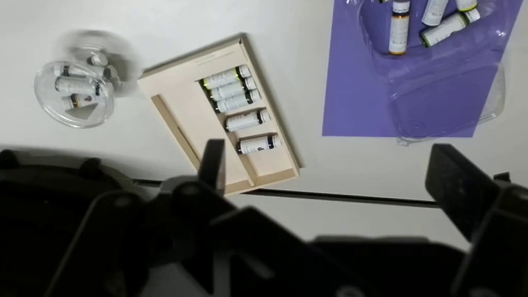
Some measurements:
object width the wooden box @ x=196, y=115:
7.5 inches
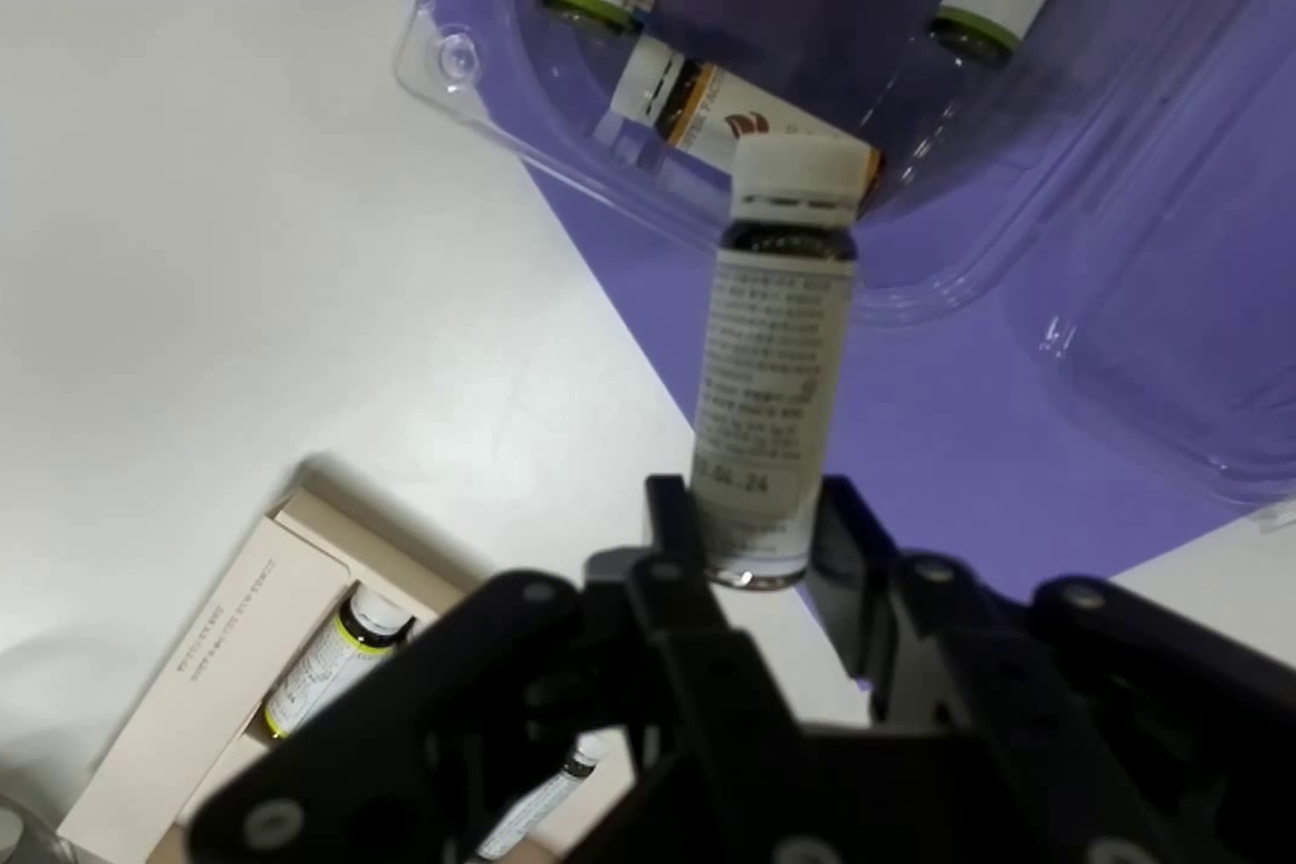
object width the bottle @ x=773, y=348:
0.9 inches
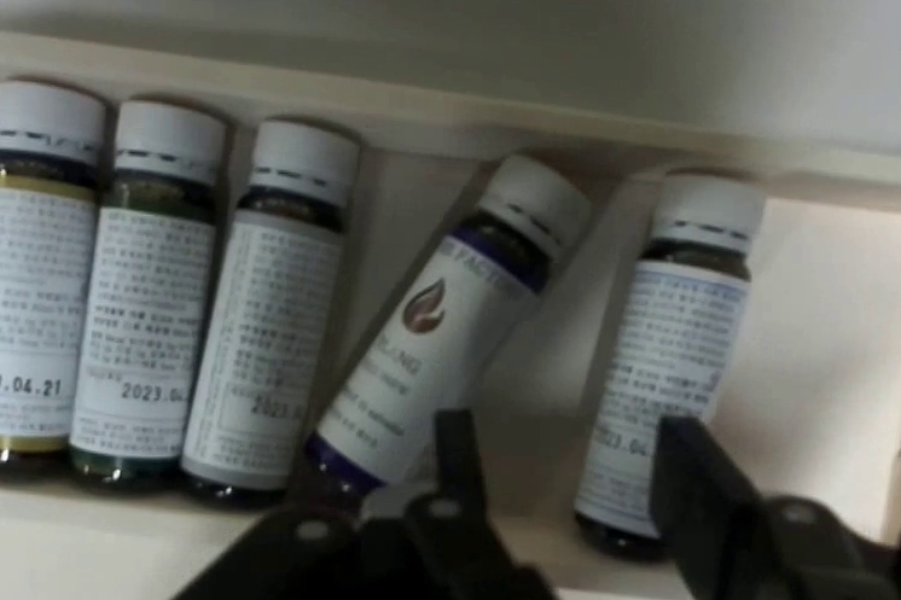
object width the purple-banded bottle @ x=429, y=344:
0.9 inches
